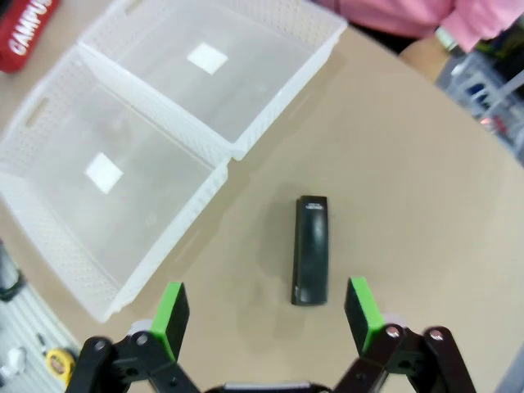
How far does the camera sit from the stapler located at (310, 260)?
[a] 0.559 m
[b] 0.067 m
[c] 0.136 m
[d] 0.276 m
[d]
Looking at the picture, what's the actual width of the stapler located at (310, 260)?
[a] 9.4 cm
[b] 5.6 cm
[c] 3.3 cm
[c]
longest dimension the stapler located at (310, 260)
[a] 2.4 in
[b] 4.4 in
[b]
